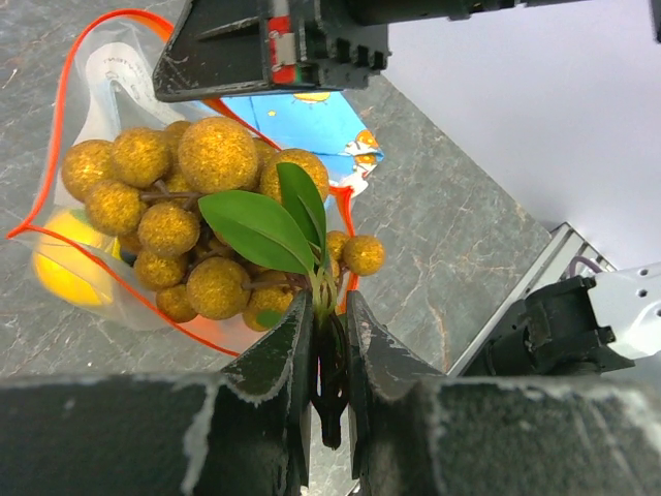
Prompt: Is the spot at pixel (5, 274) farther from the camera than the spot at pixel (189, 151)? Return a boolean.
Response: true

Prompt: Report the depth value at the spot at pixel (212, 128).
Response: The spot at pixel (212, 128) has a depth from the camera of 5.9 inches.

Prompt: Give an estimate of the distance between the spot at pixel (5, 274) and the spot at pixel (382, 364).
Response: The 3D distance between the spot at pixel (5, 274) and the spot at pixel (382, 364) comes to 14.9 inches.

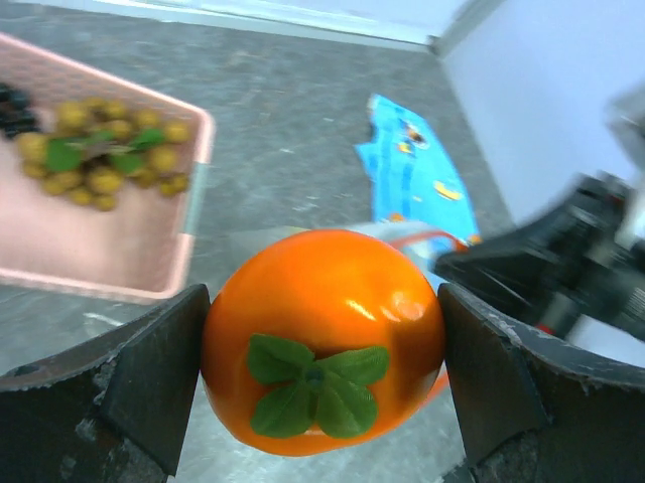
Prompt: Is the spot at pixel (355, 256) farther from the camera than the spot at pixel (107, 322)? Return a boolean.
Response: false

Prompt: Report the depth value at the spot at pixel (337, 75).
Response: The spot at pixel (337, 75) has a depth from the camera of 26.5 inches.

Prompt: Give an estimate of the distance between the spot at pixel (561, 133) and the spot at pixel (537, 305).
Response: The 3D distance between the spot at pixel (561, 133) and the spot at pixel (537, 305) comes to 24.4 inches.

